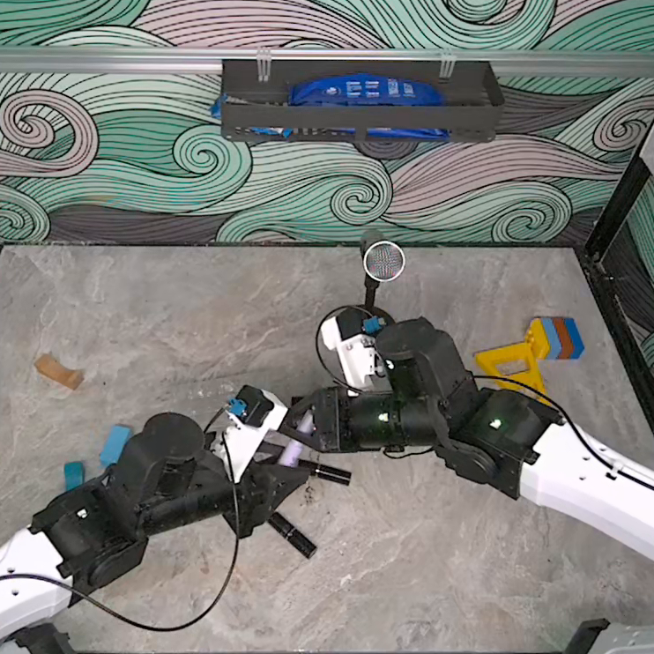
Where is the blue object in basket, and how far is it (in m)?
(337, 91), 0.945 m
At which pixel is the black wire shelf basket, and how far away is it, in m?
(264, 100), 0.941 m
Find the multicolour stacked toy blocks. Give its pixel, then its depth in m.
(563, 338), 1.059 m
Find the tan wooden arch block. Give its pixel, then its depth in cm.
(46, 364), 105.3 cm
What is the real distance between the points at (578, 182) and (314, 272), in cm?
51.2
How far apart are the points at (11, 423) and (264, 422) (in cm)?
53.8
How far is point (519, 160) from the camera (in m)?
1.139
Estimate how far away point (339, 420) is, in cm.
63.7
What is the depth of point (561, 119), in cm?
107.6
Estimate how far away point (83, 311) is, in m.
1.138
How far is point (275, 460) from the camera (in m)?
0.715
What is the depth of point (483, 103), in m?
0.967
